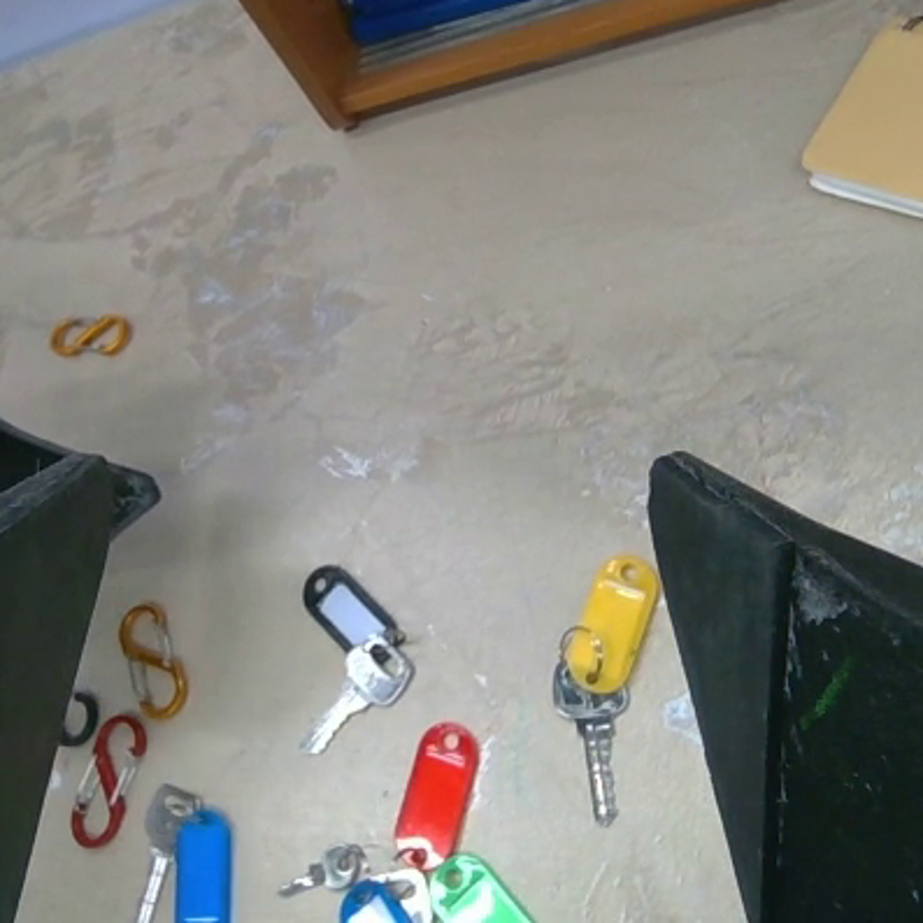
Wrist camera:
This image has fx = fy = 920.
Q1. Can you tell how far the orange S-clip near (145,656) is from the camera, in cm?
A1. ~38.9cm

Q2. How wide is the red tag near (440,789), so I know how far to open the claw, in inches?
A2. ~0.9in

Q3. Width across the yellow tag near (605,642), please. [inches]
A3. ~0.8in

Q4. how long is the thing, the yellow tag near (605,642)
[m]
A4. ~0.048m

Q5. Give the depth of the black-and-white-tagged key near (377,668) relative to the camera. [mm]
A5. ~345mm

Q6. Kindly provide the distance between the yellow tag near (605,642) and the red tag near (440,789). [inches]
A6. ~3.0in

